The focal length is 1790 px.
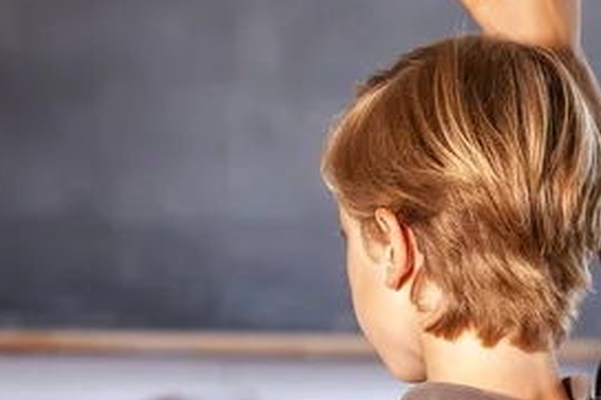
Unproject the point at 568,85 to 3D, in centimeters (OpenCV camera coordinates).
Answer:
(15, -7, 102)

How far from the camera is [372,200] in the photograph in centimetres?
103

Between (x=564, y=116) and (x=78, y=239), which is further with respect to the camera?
(x=78, y=239)

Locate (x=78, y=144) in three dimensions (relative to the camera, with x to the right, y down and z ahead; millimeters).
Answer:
(-409, -102, 3290)

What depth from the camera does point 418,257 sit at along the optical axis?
1041mm

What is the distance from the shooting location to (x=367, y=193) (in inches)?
40.8

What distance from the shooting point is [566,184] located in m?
1.01

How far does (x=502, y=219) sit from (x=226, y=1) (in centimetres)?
247

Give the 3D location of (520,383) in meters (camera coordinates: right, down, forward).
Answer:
(0.13, 0.10, 1.02)

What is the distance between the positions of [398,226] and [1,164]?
7.44 feet

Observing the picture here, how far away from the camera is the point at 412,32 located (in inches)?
142

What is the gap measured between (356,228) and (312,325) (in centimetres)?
237

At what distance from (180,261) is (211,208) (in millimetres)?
124

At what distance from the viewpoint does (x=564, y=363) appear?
3.53 meters

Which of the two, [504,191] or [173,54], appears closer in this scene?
[504,191]

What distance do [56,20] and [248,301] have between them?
636 mm

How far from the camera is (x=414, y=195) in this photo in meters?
1.02

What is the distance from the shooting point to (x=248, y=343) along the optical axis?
330cm

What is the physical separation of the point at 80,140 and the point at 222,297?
40cm

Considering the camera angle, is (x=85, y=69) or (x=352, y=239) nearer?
(x=352, y=239)

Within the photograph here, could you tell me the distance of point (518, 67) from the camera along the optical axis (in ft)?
3.30
